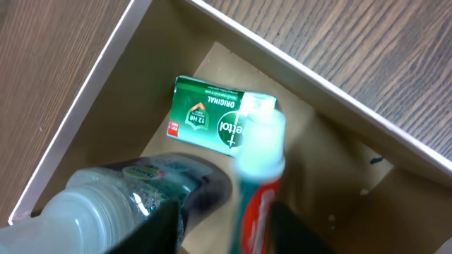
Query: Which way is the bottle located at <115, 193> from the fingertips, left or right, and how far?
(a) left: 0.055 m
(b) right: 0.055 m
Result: a
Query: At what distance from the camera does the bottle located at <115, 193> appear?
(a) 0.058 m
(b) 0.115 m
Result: b
